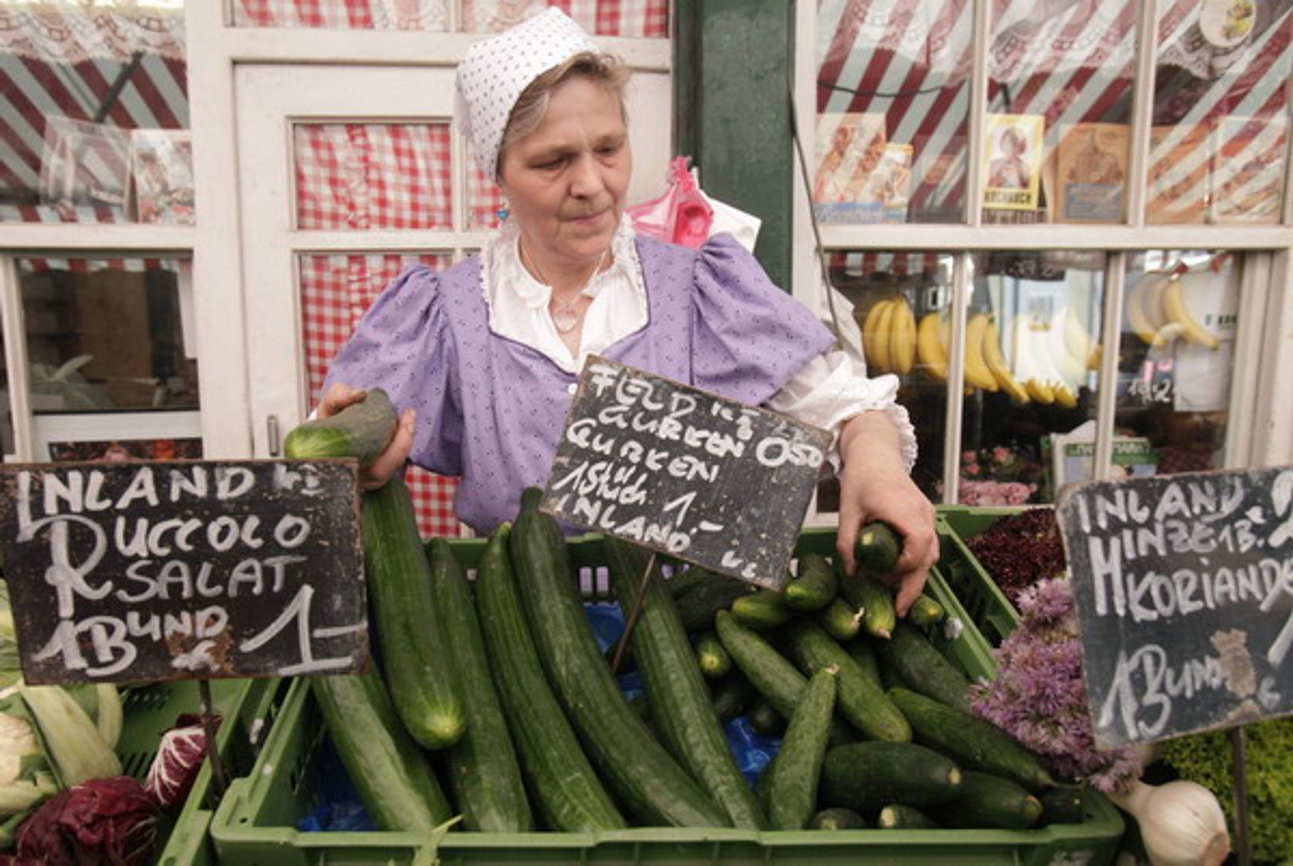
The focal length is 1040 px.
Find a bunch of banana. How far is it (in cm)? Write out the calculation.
Position in the image: (891, 337)
Endpoints: (888, 298), (891, 371)
Size in pixels = √((891 − 888)² + (371 − 298)²) = 73 px
Physical size ≈ 12.8 cm
Distance = focal length × physical size ÷ size in pixels = 1040 × 12.8 ÷ 73 = 182.4 cm
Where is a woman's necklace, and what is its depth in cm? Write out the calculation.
Position in the image: (565, 309)
Endpoints: (518, 242), (578, 322)
Size in pixels = √((578 − 518)² + (322 − 242)²) = 100 px
Physical size ≈ 10.8 cm
Distance = focal length × physical size ÷ size in pixels = 1040 × 10.8 ÷ 100 = 112.3 cm
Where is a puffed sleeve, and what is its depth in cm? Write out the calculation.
Position in the image: (410, 365)
Endpoints: (386, 287), (442, 472)
Size in pixels = √((442 − 386)² + (472 − 287)²) = 193 px
Physical size ≈ 20.2 cm
Distance = focal length × physical size ÷ size in pixels = 1040 × 20.2 ÷ 193 = 108.8 cm
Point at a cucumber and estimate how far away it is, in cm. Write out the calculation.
Position in the image: (598, 686)
Endpoints: (524, 492), (671, 823)
Size in pixels = √((671 − 524)² + (823 − 492)²) = 362 px
Physical size ≈ 28.7 cm
Distance = focal length × physical size ÷ size in pixels = 1040 × 28.7 ÷ 362 = 82.5 cm
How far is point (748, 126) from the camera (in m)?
1.564
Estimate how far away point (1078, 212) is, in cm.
179.7
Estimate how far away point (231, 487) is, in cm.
71.6
